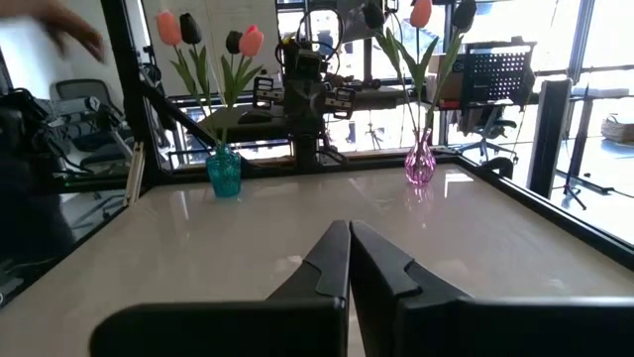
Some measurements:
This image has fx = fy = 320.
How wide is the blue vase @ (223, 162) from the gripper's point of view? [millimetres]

62

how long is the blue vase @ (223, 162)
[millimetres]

103

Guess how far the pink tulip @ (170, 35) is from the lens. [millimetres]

498

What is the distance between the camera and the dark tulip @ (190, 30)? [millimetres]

512

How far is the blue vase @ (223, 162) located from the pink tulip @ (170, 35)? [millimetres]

243

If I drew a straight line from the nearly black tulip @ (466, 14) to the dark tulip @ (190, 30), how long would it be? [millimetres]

452

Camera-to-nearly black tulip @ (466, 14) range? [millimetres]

527

